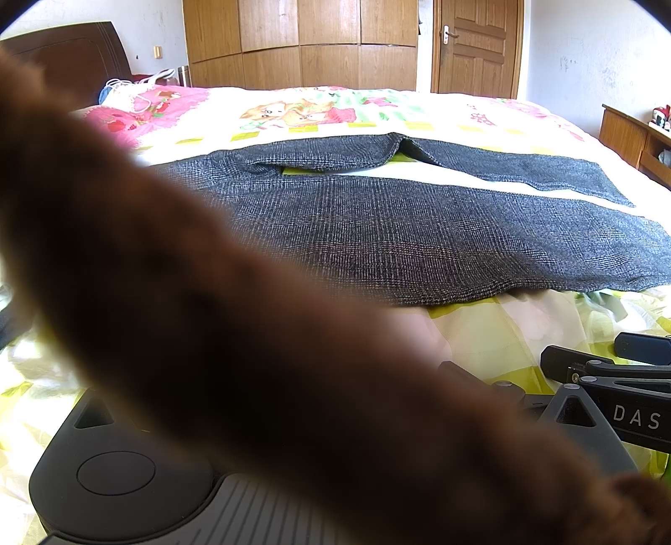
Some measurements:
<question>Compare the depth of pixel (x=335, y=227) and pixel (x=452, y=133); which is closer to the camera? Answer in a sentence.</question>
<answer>Pixel (x=335, y=227) is in front.</answer>
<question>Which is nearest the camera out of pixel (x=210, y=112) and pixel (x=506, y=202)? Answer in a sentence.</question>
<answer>It looks like pixel (x=506, y=202) is nearer.</answer>
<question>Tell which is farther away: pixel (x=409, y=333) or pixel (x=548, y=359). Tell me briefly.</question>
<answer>Looks like pixel (x=409, y=333).</answer>
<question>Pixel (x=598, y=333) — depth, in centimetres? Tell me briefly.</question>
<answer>16.3 cm, roughly.</answer>
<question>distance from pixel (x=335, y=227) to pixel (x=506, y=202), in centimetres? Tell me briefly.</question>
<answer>19.6 cm or so.</answer>
